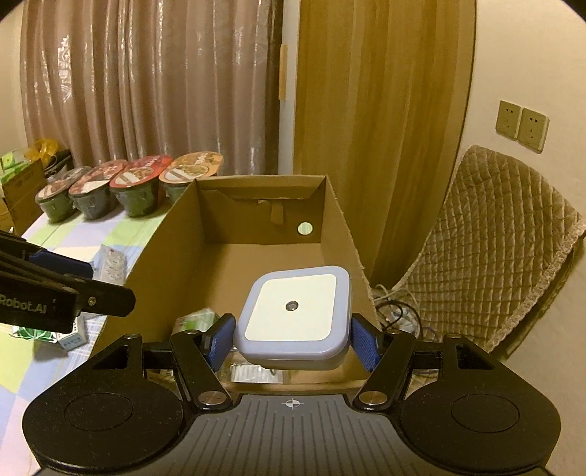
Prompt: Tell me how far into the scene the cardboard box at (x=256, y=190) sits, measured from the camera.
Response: Approximately 16.5 inches.

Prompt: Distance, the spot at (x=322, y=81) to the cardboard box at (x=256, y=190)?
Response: Approximately 14.8 inches.

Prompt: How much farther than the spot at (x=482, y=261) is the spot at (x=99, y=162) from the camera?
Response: Approximately 30.6 inches.

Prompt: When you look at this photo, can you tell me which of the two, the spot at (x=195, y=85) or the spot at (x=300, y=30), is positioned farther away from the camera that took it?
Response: The spot at (x=195, y=85).

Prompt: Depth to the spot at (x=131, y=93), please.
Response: Approximately 44.5 inches.

